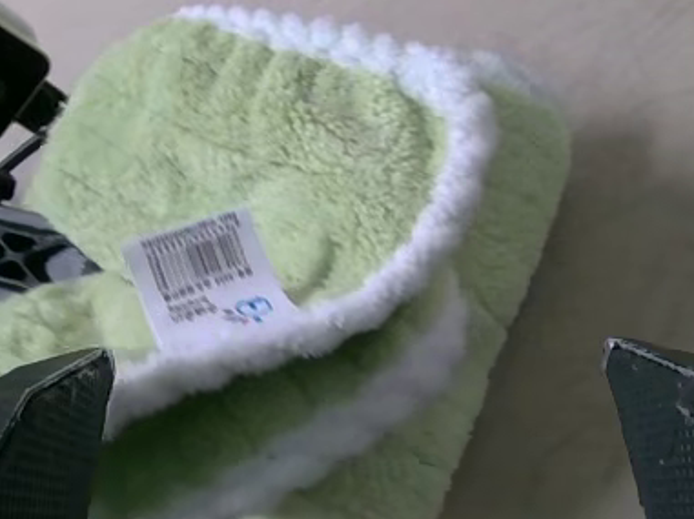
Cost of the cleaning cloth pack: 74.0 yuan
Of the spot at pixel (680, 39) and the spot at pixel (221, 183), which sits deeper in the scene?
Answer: spot at pixel (680, 39)
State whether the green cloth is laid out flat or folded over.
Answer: Folded over
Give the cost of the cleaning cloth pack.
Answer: 74.0 yuan
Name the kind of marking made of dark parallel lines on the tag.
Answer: A barcode
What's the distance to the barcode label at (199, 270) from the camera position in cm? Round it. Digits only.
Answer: 14
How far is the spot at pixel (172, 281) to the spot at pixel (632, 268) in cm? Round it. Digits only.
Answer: 10
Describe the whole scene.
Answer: A fluffy light green cloth with white edging lies in a heap on a plain beige surface, with a printed white tag showing. Dark gripper fingers come in at the lower left and lower right, and some black and grey parts are visible at the left edge.
